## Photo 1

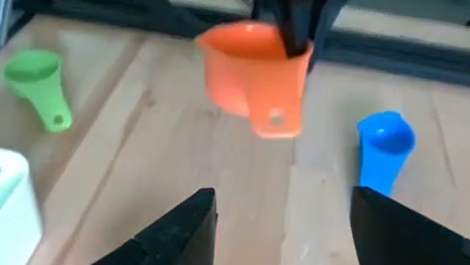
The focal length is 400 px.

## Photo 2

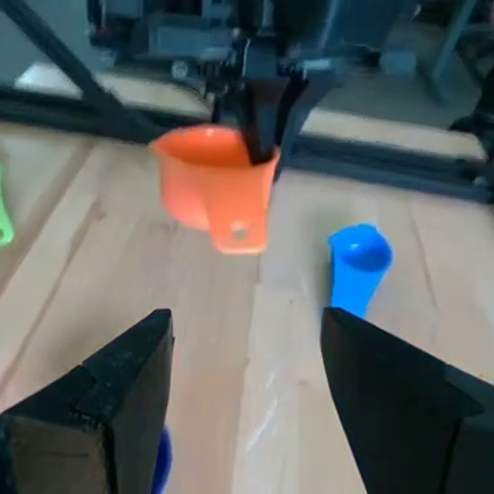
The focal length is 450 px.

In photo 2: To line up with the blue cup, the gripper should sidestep right.
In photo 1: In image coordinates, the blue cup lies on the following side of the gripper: right.
